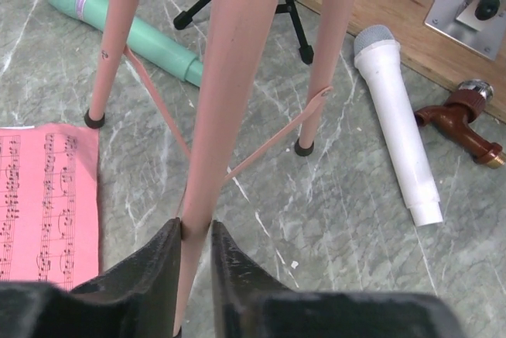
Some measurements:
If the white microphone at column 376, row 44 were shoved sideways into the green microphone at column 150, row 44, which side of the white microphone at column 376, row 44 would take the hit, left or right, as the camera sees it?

left

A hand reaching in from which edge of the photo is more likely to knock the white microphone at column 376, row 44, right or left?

right

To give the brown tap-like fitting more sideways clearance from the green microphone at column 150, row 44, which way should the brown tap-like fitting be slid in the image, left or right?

right

